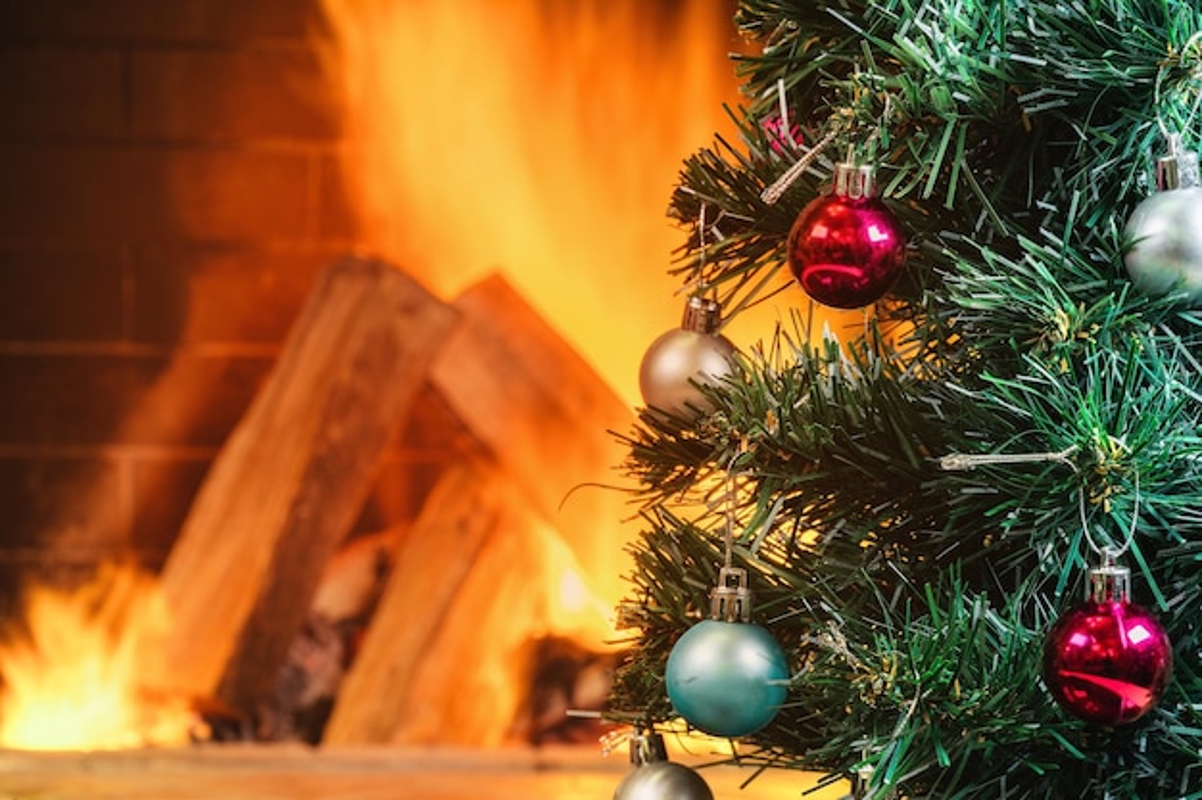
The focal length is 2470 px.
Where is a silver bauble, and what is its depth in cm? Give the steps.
Pixel: (686, 361)
Edge pixels: (661, 409), (717, 304)
Apparent span = √((717 − 661)² + (409 − 304)²) = 119 px
True span ≈ 3.4 cm
Depth = focal length × true span ÷ apparent span = 2470 × 3.4 ÷ 119 = 70.6 cm
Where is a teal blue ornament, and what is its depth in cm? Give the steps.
Pixel: (728, 668)
Edge pixels: (726, 735), (730, 568)
Apparent span = √((730 − 726)² + (735 − 568)²) = 167 px
True span ≈ 4.3 cm
Depth = focal length × true span ÷ apparent span = 2470 × 4.3 ÷ 167 = 63.6 cm
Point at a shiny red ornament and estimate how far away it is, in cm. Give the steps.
Pixel: (1106, 655)
Edge pixels: (1105, 724), (1110, 564)
Apparent span = √((1110 − 1105)² + (724 − 564)²) = 160 px
True span ≈ 3.8 cm
Depth = focal length × true span ÷ apparent span = 2470 × 3.8 ÷ 160 = 58.7 cm
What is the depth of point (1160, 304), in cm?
60.2
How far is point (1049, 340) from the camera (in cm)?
60.4
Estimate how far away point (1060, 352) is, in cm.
60.1
